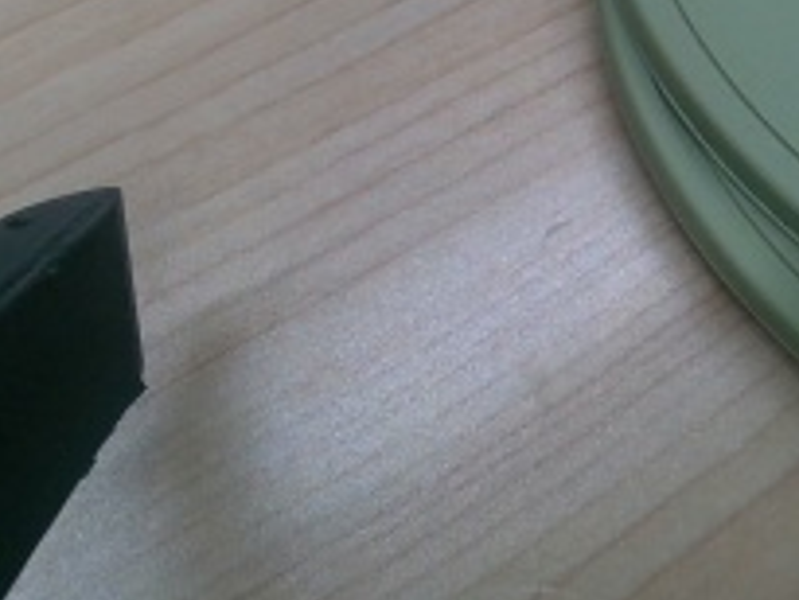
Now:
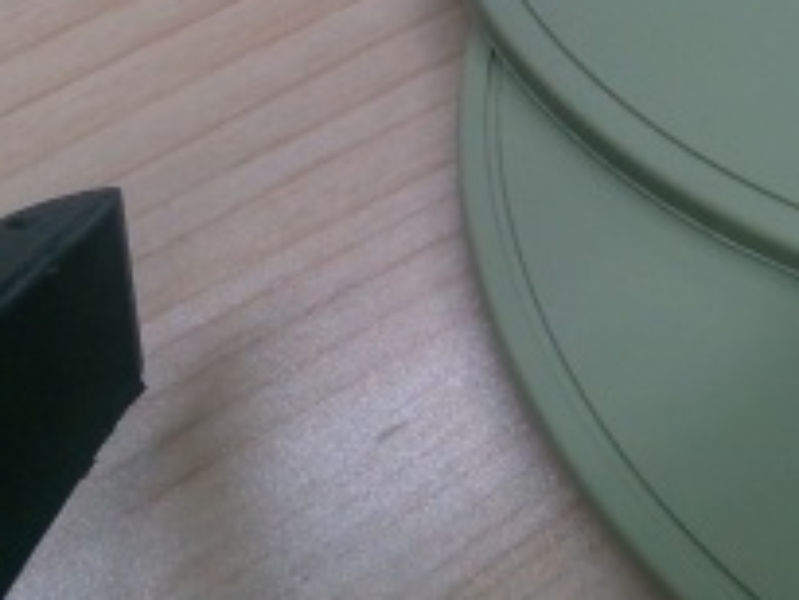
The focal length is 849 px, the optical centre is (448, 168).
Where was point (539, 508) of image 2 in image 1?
[686, 296]
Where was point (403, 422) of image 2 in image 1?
[557, 227]
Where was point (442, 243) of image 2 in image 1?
[578, 76]
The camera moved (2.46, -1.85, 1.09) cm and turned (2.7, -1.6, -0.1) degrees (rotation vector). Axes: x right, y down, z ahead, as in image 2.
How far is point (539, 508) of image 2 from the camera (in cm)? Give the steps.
Match in image 1: (686, 296)
Lens distortion: small
Without the rotation = (686, 296) rotated by (-2.7, 1.6, 0.1) degrees = (714, 339)
Parallax in x = 714 - 539 = 175 px
Pixels from centre = 714 - 448 = 266 px
Depth = (focal length * move right - pixels from centre * move ahead) / parallax = (849 * 2.46 - 266 * 1.09) / 175 = (2088.54 - 289.94) / 175 = 1798.6 / 175 = 10.3 cm
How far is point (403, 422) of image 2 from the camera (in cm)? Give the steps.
Match in image 1: (557, 227)
Lens distortion: small
Without the rotation = (557, 227) rotated by (-2.7, 1.6, 0.1) degrees = (582, 268)
Parallax in x = 582 - 403 = 179 px
Pixels from centre = 582 - 448 = 134 px
Depth = (focal length * move right - pixels from centre * move ahead) / parallax = (849 * 2.46 - 134 * 1.09) / 179 = (2088.54 - 146.06) / 179 = 1942.48 / 179 = 10.9 cm
